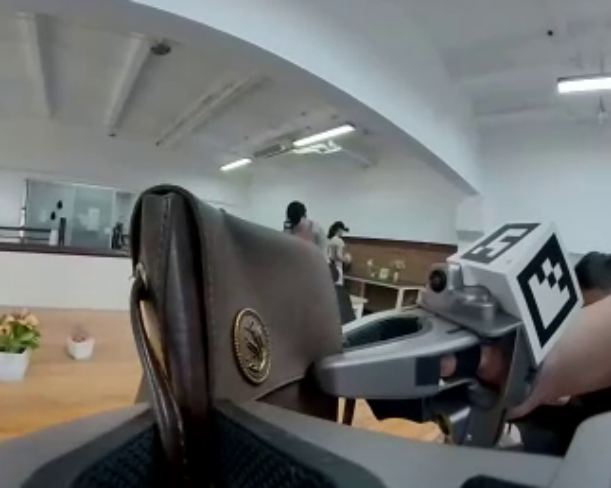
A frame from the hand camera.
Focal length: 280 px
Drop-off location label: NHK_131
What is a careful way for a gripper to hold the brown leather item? Gently, without scratching the leather
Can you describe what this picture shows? A gripper holds a brown leather bag-like item in a bright white room with potted plants on a wooden surface and people in the background.
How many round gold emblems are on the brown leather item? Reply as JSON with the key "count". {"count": 1}
From the camera's viewpoint, is the spot at pixel (156, 72) closer in than the spot at pixel (137, 464)? No.
What's the distance to the point at (248, 311) from the camera position? 117 millimetres.
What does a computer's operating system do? It manages the computer's hardware and lets other programs run on it.
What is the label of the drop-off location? NHK_131
